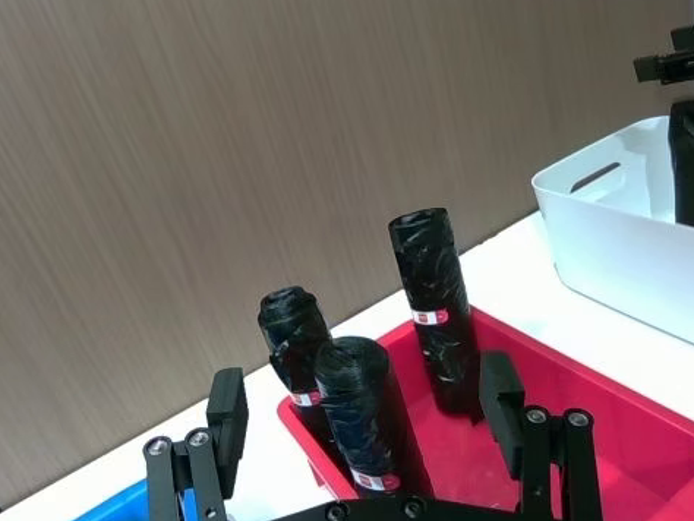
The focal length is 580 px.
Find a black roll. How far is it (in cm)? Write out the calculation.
Location: (357, 384)
Edge pixels: (335, 433), (405, 409)
Size in the image = sqrt((405 - 335)**2 + (433 - 409)**2) = 74 px
True size ~ 4.0 cm
Depth = focal length * true size / size in the image = 580 * 4.0 / 74 = 31.4 cm
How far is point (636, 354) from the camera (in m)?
0.47
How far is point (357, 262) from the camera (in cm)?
63.9
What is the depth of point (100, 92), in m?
0.49
